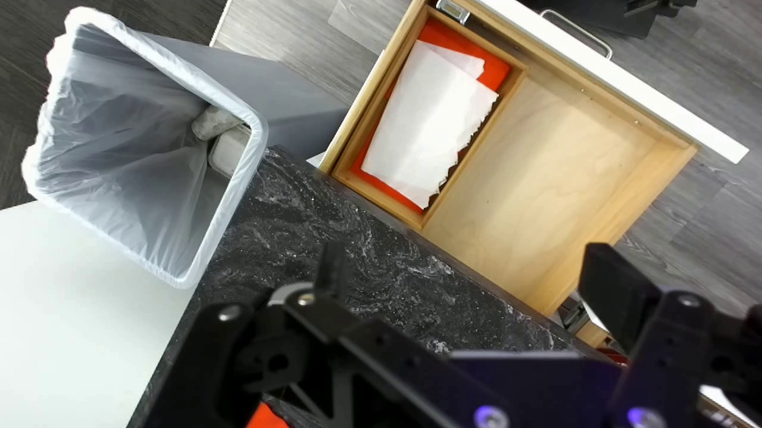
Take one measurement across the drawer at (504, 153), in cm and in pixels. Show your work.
Physical span: about 38.2 cm
Opposite edges: (373, 70), (625, 230)
Span in the image = sqrt((625 - 373)^2 + (230 - 70)^2) = 299 px
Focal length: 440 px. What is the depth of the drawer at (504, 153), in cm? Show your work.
Depth = focal length * physical span / span in the image = 440 * 38.2 / 299 = 56.2 cm
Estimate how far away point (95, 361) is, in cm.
87.2
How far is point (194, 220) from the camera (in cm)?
97.5
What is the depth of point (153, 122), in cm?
98.8
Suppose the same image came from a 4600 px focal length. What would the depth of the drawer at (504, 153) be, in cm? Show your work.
Depth = focal length * physical span / span in the image = 4600 * 38.2 / 299 = 587.7 cm
